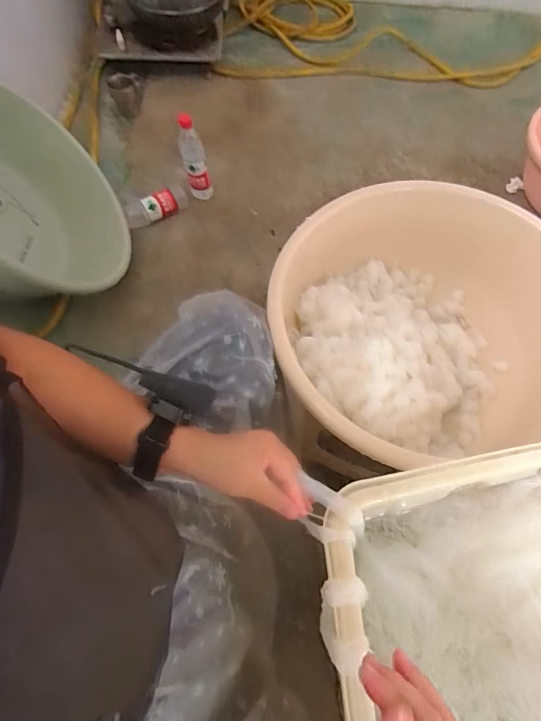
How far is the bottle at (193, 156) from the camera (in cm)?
114.9
